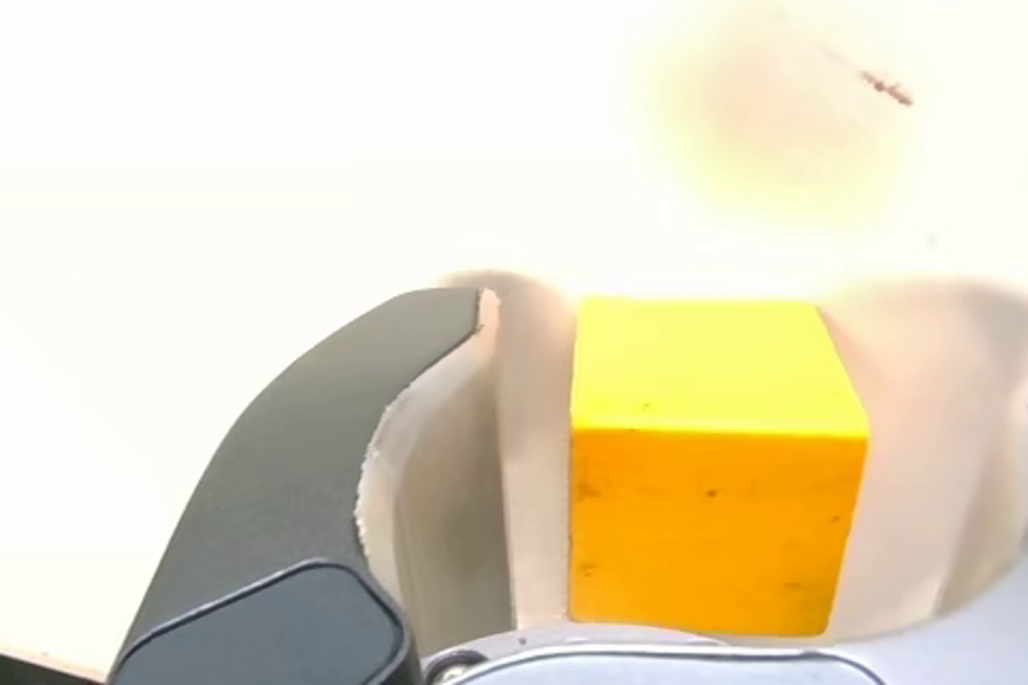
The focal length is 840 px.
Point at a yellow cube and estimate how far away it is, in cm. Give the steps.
Pixel: (717, 449)
Opposite edges: (573, 464), (861, 470)
Size in pixels = √((861 - 573)² + (470 - 464)²) = 288 px
Actual size ≈ 3.7 cm
Distance from the camera = focal length × actual size / size in pixels = 840 × 3.7 / 288 = 10.8 cm
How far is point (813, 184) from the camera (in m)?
0.133
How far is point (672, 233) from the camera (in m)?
0.140
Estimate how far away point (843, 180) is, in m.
0.132
